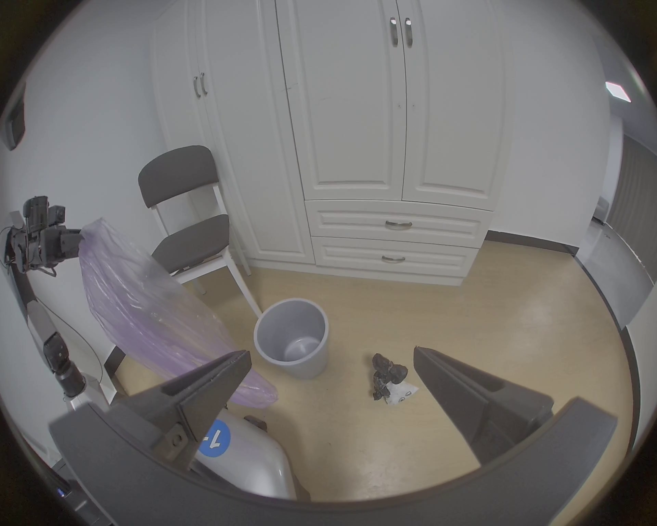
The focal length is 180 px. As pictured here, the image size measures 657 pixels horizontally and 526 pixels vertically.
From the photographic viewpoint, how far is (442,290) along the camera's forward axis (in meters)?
0.826

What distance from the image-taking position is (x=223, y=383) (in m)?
0.063

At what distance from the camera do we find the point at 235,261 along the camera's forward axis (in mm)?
1138

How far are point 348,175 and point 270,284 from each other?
71.4 cm

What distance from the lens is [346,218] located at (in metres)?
0.745

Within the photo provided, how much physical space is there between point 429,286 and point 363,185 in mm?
623

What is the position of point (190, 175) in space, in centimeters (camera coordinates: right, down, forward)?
(-62.7, -40.1, 62.6)

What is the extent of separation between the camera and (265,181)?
0.716 metres

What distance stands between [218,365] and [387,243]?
0.786 metres

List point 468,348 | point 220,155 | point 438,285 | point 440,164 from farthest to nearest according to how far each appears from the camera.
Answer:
point 438,285
point 220,155
point 468,348
point 440,164

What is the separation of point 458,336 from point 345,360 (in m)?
0.498

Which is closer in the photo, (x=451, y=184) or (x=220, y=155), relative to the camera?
(x=451, y=184)

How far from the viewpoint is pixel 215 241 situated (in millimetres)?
562

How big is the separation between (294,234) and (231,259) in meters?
0.355

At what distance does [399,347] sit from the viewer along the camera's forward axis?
0.641 meters

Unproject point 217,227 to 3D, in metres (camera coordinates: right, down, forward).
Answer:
(-0.459, -0.148, 0.654)

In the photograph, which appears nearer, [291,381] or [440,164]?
[440,164]

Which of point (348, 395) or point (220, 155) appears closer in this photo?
point (348, 395)

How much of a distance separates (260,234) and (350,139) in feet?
2.123

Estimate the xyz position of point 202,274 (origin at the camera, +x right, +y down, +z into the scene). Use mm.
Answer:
(-455, 37, 558)

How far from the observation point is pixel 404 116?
0.445 meters

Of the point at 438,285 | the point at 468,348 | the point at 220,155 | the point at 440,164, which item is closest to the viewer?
the point at 440,164

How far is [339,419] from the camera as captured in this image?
466 millimetres
